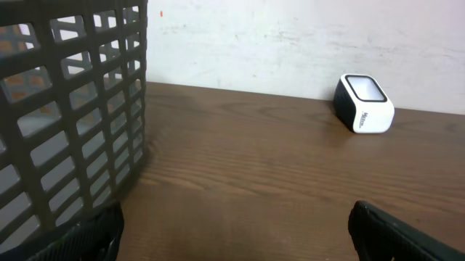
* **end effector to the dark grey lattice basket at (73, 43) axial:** 8.7 cm
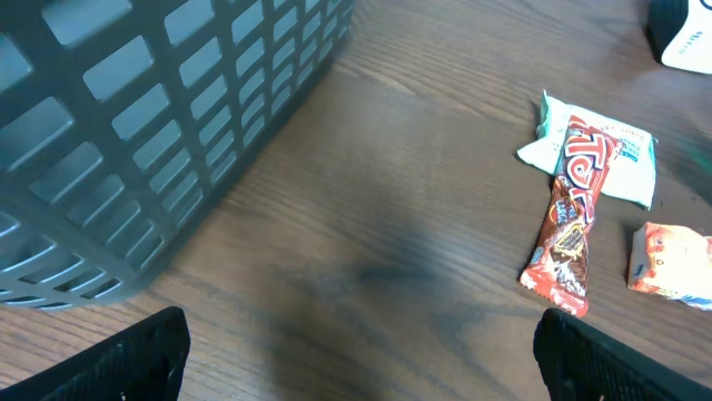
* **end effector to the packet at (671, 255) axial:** 15.5 cm
